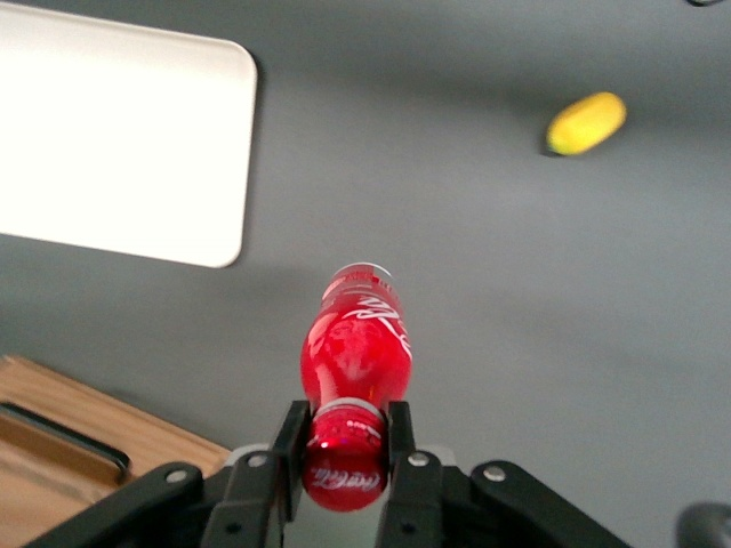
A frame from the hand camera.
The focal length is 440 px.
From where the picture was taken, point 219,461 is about 23 inches away.
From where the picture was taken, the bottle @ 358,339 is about 7 inches away.
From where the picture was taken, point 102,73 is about 20 inches away.
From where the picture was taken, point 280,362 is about 23 inches away.
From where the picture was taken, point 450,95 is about 21 inches away.
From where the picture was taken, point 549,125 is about 21 inches away.
